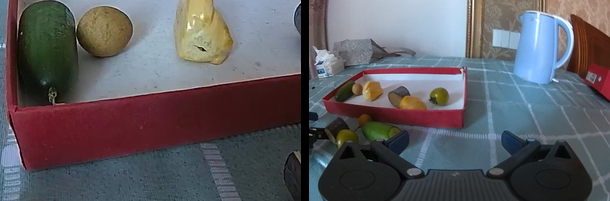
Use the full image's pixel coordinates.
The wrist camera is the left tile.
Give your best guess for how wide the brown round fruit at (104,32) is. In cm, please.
3.1
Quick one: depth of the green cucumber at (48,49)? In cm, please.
20.1
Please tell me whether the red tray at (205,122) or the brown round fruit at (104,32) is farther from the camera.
brown round fruit
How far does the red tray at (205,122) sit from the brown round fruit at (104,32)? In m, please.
0.085
